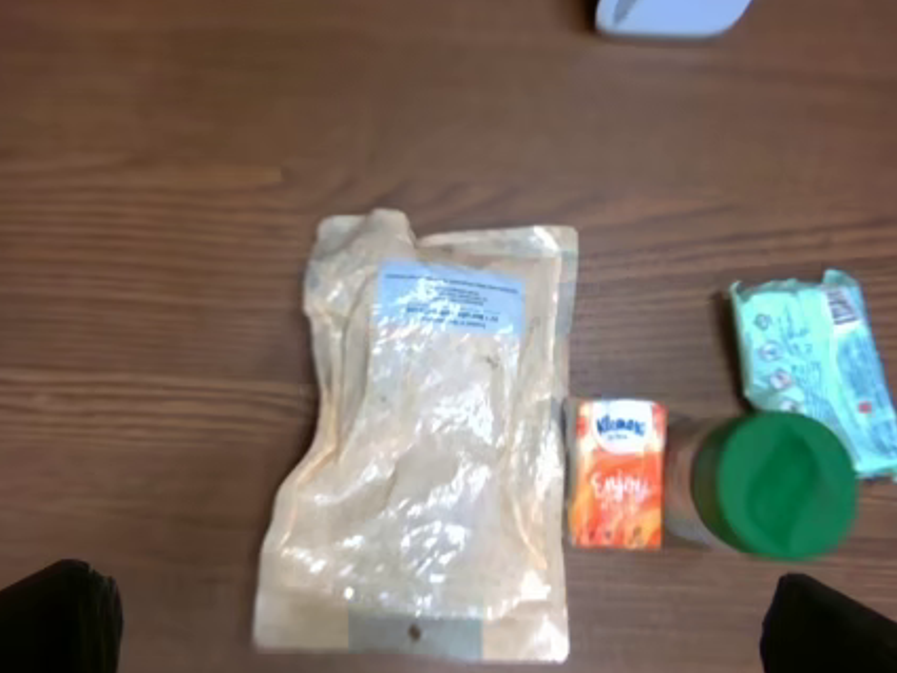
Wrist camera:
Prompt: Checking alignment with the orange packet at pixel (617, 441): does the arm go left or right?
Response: right

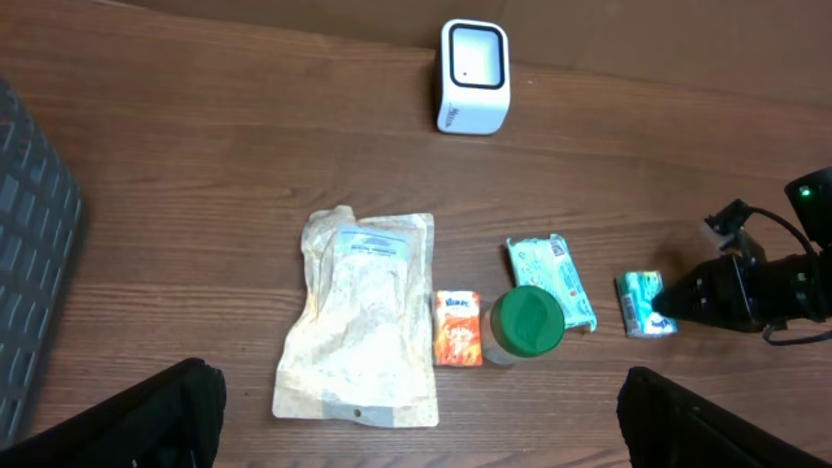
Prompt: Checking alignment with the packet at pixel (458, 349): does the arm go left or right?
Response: right

